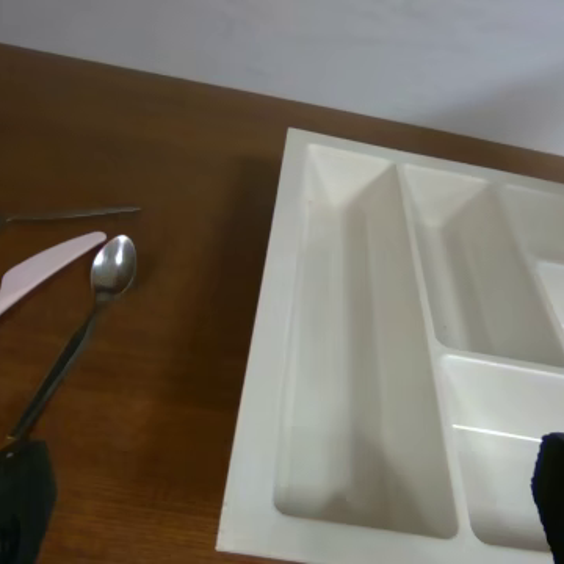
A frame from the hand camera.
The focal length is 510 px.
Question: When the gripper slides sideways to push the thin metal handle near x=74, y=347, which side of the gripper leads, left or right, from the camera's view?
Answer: Left

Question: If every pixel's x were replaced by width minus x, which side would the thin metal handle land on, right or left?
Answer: Right

